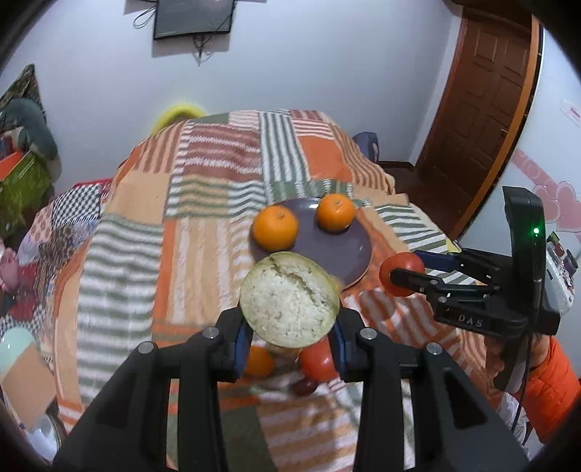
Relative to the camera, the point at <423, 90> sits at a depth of 1.44 m.
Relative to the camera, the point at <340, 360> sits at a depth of 0.07 m.
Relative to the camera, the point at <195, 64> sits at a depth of 0.84 m.
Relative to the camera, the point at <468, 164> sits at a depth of 1.41 m.
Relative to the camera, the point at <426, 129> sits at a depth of 1.74 m.
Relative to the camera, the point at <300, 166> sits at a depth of 0.50 m.
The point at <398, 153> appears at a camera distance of 1.93 m.
